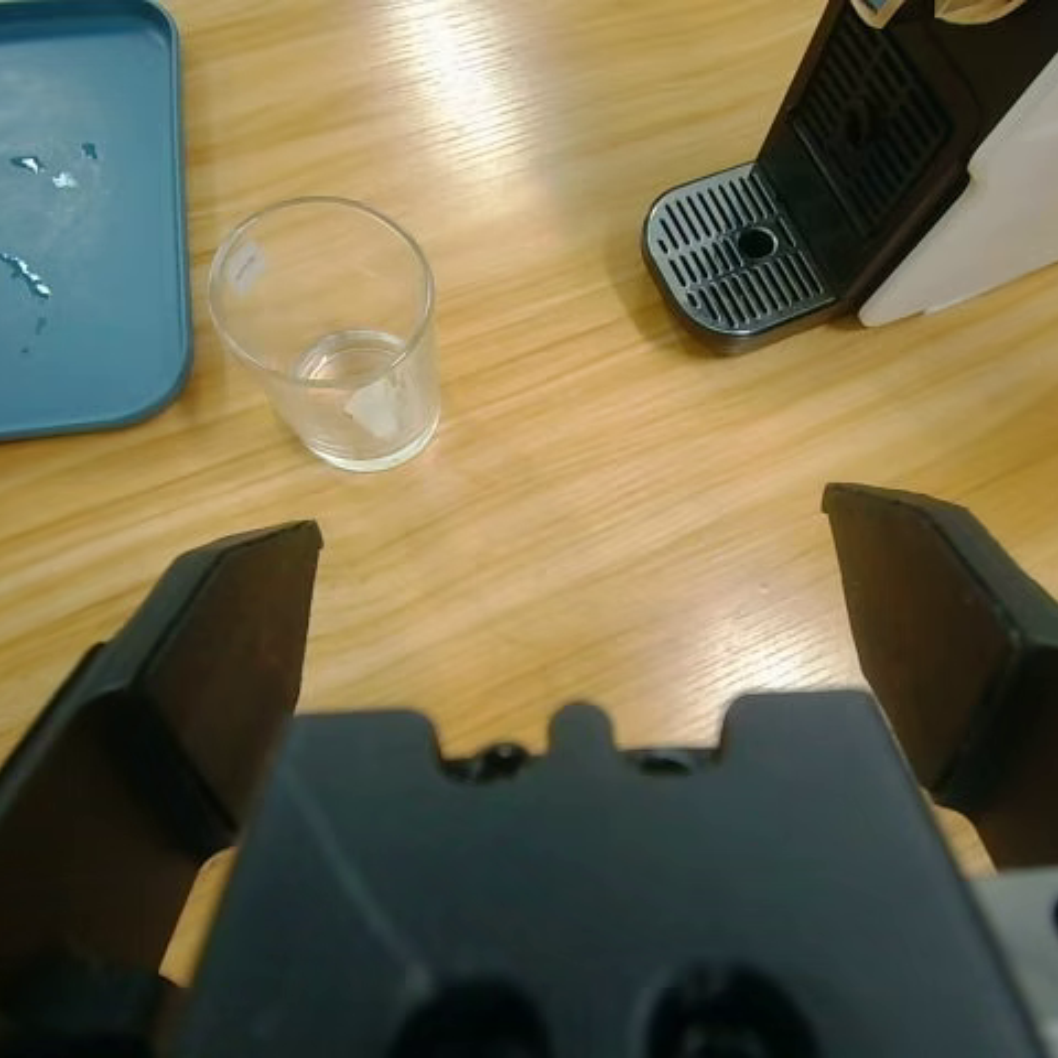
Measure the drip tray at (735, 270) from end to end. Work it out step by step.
Physical size ≈ 8.5 cm
Opposite edges: (687, 186), (774, 336)
Apparent size = sqrt((774 - 687)^2 + (336 - 186)^2) = 173 px
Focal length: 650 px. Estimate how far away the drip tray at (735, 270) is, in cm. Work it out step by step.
Depth = focal length * physical size / apparent size = 650 * 8.5 / 173 = 31.9 cm
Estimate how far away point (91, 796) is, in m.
0.069
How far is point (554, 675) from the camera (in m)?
0.280
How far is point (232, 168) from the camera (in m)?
0.316
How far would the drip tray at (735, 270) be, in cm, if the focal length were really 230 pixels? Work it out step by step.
Depth = focal length * physical size / apparent size = 230 * 8.5 / 173 = 11.3 cm
